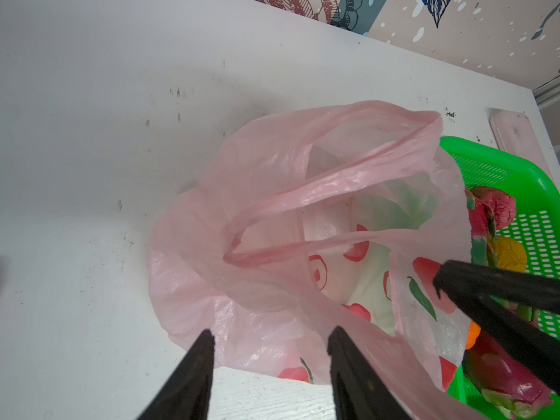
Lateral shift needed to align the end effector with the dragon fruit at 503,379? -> Right by 272 mm.
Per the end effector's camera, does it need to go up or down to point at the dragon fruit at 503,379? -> Down.
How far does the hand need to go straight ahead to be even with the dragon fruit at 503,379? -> Roughly 96 mm.
